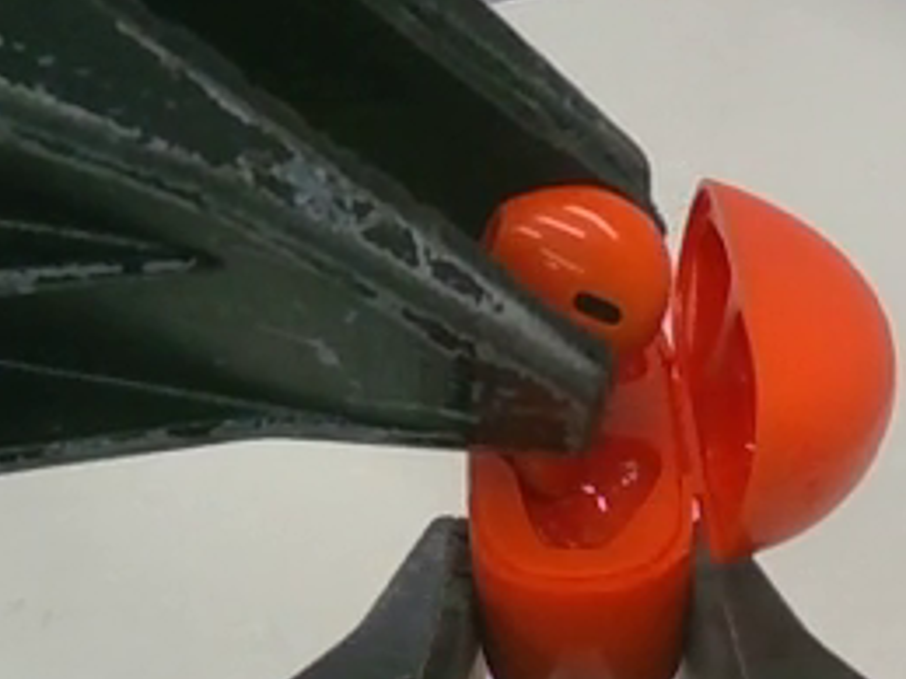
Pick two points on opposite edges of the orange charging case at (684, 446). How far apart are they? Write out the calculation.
Physical size ≈ 5.0 cm
Edge pixels: (494, 672), (844, 258)
Size in the image = sqrt((844 - 494)^2 + (672 - 258)^2) = 542 px
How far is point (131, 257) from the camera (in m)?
0.09
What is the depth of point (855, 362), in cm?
11.8
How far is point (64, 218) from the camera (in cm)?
9.3
